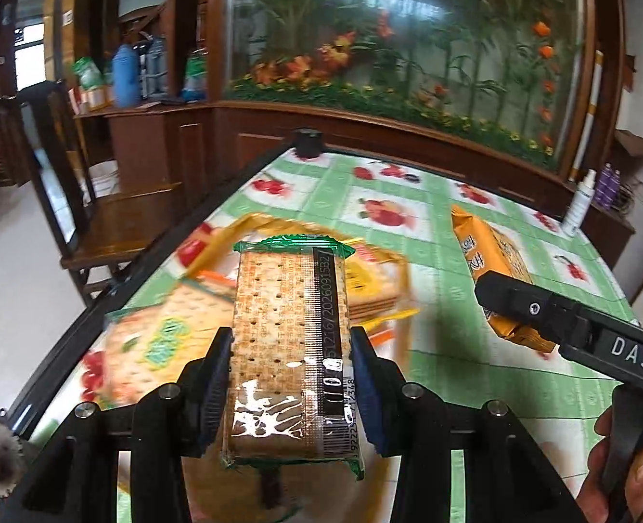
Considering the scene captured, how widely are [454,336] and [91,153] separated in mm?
2189

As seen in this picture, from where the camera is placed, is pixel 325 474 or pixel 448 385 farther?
pixel 448 385

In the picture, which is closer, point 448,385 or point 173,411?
point 173,411

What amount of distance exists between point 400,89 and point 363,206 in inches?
38.95

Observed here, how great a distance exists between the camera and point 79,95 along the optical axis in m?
1.104

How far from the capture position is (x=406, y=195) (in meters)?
0.523

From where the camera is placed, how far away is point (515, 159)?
3.656 ft

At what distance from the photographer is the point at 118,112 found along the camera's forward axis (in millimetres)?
1100

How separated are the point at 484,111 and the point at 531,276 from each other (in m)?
1.098

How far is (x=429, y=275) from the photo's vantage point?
13.75 inches

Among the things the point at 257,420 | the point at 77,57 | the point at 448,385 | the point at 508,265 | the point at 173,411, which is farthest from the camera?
the point at 77,57

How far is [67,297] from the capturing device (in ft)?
3.425

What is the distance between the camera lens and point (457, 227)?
179 mm

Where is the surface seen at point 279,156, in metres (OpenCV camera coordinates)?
(-0.085, -0.221, 0.591)

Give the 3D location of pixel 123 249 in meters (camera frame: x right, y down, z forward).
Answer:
(-0.554, -0.033, 0.703)

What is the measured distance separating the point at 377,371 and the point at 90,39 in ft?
7.283

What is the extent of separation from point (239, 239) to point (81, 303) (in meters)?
1.284

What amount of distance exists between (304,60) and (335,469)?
4.480ft

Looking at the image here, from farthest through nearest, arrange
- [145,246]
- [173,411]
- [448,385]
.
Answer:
1. [145,246]
2. [448,385]
3. [173,411]

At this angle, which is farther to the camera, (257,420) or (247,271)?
(247,271)

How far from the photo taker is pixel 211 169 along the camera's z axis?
4.620ft

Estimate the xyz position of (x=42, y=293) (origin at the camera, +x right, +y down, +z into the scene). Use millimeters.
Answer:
(-1433, 175, 1021)

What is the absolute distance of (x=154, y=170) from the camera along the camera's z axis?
1.292 meters
